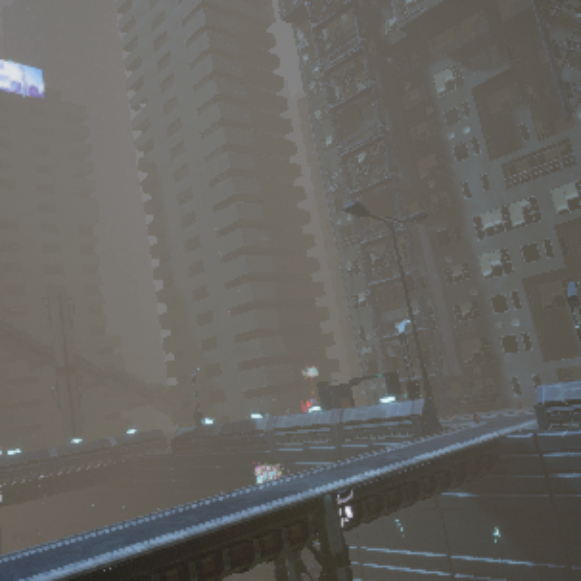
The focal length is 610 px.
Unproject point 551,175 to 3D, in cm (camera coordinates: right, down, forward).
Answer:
(1749, -801, 4555)

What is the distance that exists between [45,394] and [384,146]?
170ft

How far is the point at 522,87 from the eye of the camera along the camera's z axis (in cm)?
4829

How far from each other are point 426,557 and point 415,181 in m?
28.9

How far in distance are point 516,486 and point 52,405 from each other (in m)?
60.3

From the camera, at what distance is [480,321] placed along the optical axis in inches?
1924

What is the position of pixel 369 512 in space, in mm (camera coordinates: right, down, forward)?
(2875, 8742, 25109)

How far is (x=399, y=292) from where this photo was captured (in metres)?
51.6

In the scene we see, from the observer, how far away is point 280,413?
2528 inches

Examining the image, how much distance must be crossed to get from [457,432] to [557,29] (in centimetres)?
2881

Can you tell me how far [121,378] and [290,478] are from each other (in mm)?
48981

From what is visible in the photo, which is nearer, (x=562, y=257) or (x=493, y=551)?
(x=493, y=551)

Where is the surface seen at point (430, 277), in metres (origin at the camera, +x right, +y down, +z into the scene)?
(10.44, -1.10, 50.09)

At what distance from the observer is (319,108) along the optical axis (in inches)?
2325

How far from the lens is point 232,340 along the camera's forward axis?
219ft

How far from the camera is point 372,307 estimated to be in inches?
2044

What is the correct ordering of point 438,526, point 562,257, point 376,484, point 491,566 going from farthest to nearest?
point 562,257 > point 438,526 > point 491,566 > point 376,484

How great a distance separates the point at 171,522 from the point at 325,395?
2478 centimetres

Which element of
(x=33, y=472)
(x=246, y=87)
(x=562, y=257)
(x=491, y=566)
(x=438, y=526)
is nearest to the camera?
(x=491, y=566)

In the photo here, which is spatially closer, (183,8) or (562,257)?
(562,257)

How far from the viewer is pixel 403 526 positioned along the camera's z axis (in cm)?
3682

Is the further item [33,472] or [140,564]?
[33,472]

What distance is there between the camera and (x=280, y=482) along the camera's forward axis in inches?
1014
